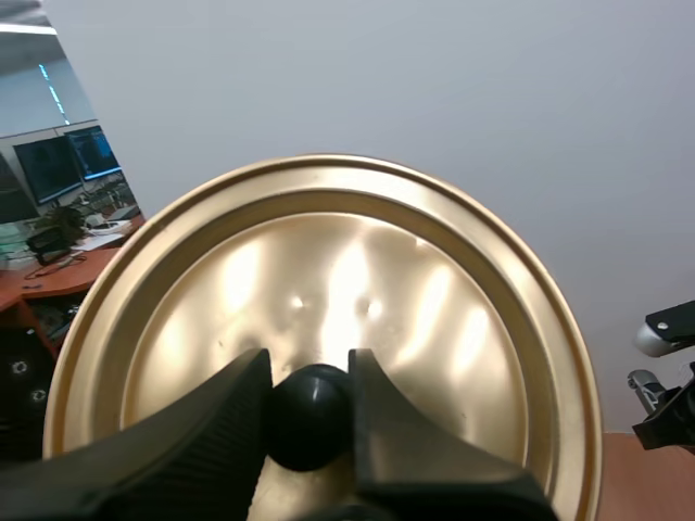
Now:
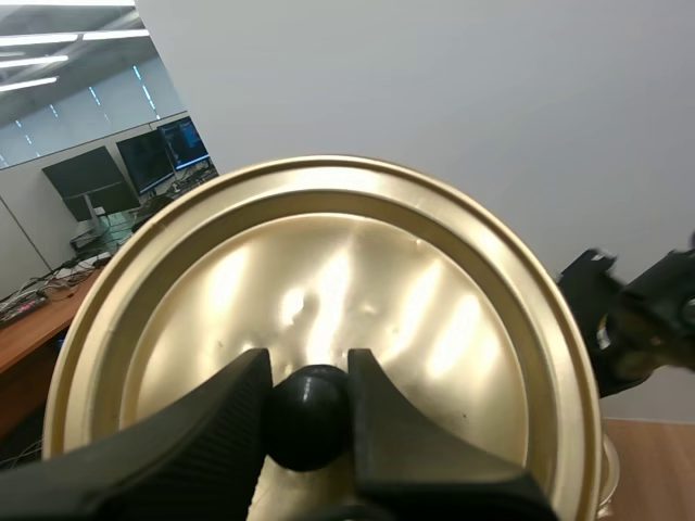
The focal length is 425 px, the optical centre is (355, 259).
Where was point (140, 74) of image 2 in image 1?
[48, 74]
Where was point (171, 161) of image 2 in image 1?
[79, 170]
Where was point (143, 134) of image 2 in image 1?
[47, 139]
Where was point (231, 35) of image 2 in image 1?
[150, 47]
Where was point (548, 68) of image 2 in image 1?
[450, 109]
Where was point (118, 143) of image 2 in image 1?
[16, 147]
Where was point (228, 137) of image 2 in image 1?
[143, 149]
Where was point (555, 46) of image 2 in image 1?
[456, 90]
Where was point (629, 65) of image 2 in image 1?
[515, 113]
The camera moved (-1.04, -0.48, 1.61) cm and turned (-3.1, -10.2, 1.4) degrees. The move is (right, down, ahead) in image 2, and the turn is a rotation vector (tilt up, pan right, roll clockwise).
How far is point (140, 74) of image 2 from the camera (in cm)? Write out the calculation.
In image 1: (48, 74)
Lens distortion: small
Corrected for the turn = (48, 74) rotated by (3.1, 10.2, -1.4) degrees = (141, 73)
Disparity in x = 141 - 140 = 1 px, too small to triangulate
Estimated depth ~ 349.1 cm
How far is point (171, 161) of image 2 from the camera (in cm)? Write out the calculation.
In image 1: (79, 170)
Lens distortion: small
Corrected for the turn = (79, 170) rotated by (3.1, 10.2, -1.4) degrees = (172, 160)
Disparity in x = 172 - 171 = 1 px, too small to triangulate
Estimated depth ~ 327.9 cm
